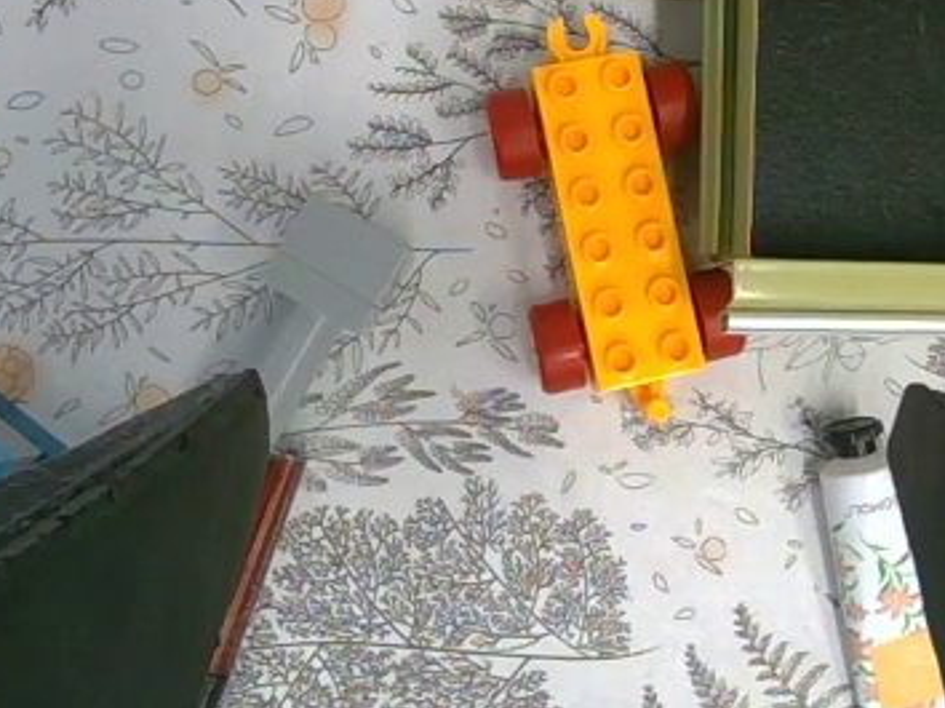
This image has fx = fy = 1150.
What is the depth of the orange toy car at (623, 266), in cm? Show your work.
Actual size: about 10.9 cm
Endpoints: (580, 50), (654, 422)
Size in the image = sqrt((654 - 580)^2 + (422 - 50)^2) = 379 px
Distance = focal length * actual size / size in the image = 1150 * 10.9 / 379 = 33.1 cm
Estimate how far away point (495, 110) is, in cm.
33.3
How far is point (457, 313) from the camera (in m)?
0.351
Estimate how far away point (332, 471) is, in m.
0.344
